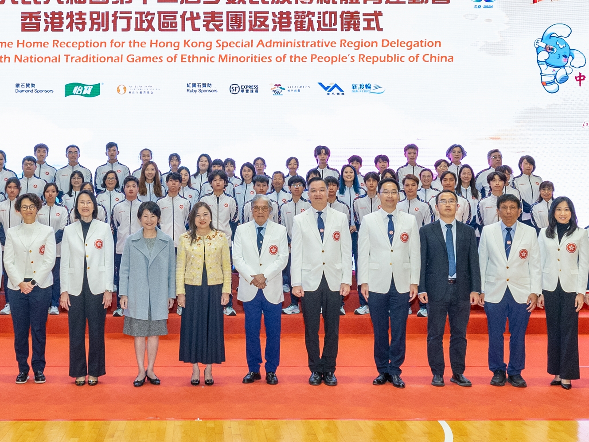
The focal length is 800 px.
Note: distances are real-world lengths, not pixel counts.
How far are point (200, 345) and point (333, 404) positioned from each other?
1070mm

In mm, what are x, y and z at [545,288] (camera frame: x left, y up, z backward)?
(-1809, -486, -5918)

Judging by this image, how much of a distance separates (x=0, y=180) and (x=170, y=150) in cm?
202

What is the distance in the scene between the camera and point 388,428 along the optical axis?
4632mm

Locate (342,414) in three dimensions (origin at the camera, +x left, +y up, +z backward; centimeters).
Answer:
(-29, -118, -492)

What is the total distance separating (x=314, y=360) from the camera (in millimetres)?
5739

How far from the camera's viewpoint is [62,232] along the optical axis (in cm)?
692

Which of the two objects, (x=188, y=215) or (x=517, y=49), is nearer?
(x=188, y=215)

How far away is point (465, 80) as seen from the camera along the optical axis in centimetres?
983

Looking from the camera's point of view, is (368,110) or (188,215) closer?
(188,215)

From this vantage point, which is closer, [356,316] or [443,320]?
[443,320]

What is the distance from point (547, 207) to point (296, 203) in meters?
2.85

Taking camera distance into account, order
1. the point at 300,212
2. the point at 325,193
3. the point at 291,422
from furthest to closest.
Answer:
1. the point at 300,212
2. the point at 325,193
3. the point at 291,422

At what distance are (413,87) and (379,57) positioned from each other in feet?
1.81

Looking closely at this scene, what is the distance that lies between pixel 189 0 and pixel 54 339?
176 inches

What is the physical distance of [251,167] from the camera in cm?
853

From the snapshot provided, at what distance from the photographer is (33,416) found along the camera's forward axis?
474cm

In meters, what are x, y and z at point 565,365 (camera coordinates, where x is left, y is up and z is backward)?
(-1.89, -1.01, -5.74)

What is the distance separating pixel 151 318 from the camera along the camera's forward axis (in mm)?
5659

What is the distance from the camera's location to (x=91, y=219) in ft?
18.7

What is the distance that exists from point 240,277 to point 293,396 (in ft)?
3.14

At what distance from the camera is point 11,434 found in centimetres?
436

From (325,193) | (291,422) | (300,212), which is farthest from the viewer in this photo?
(300,212)
